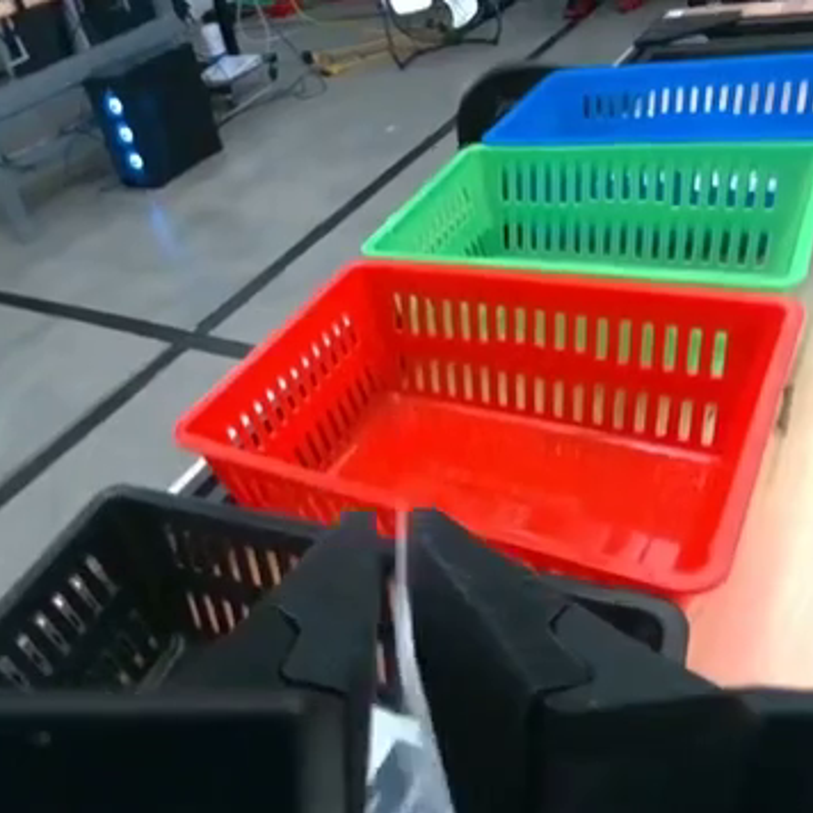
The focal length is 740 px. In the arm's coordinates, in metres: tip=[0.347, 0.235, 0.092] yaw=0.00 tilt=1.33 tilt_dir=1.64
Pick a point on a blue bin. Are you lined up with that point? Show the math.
Blue bin: at (791, 94)
Spot straight below the gripper: below the image
Gap right in the image ≈ 0.212 m
Gap up in the image ≈ 0.306 m
Image right, in the arm's axes = (cos(yaw), sin(yaw)) = (cos(0.00), sin(0.00)) = (1.000, 0.000)
Image up, in the arm's axes = (-sin(yaw), cos(yaw)) = (0.000, 1.000)
Move = gap right × image right + gap up × image up = 0.212 × (1.000, 0.000) + 0.306 × (0.000, 1.000) = (0.212, 0.306) m
Target = tip + move = (0.347, 0.235) + (0.212, 0.306) = (0.559, 0.541) m
Length of the move = √(0.212² + 0.306²) = 0.372 m
Lined up (within 0.02 m)? 0.372 ≥ 0.02, so no
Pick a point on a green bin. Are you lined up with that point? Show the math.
Green bin: at (683, 213)
Spot straight below the gripper: below the image
Gap right in the image ≈ 0.130 m
Gap up in the image ≈ 0.229 m
Image right, in the arm's axes = (cos(yaw), sin(yaw)) = (cos(0.00), sin(0.00)) = (1.000, 0.000)
Image up, in the arm's axes = (-sin(yaw), cos(yaw)) = (0.000, 1.000)
Move = gap right × image right + gap up × image up = 0.130 × (1.000, 0.000) + 0.229 × (0.000, 1.000) = (0.130, 0.229) m
Target = tip + move = (0.347, 0.235) + (0.130, 0.229) = (0.477, 0.464) m
Length of the move = √(0.130² + 0.229²) = 0.263 m
Lined up (within 0.02 m)? 0.263 ≥ 0.02, so no
